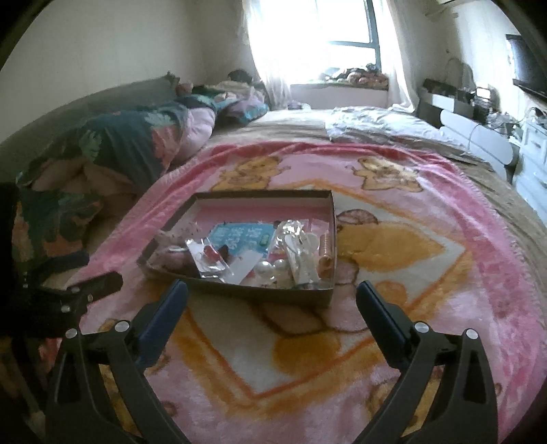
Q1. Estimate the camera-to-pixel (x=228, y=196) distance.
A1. 445 mm

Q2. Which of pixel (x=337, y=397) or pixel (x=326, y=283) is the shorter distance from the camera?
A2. Pixel (x=337, y=397)

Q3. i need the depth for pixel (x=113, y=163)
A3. 448 mm

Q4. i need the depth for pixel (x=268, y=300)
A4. 249 mm

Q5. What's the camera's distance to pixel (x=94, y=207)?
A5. 447 mm

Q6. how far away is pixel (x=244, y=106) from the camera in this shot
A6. 1266 mm

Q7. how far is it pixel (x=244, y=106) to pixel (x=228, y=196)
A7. 1111 mm

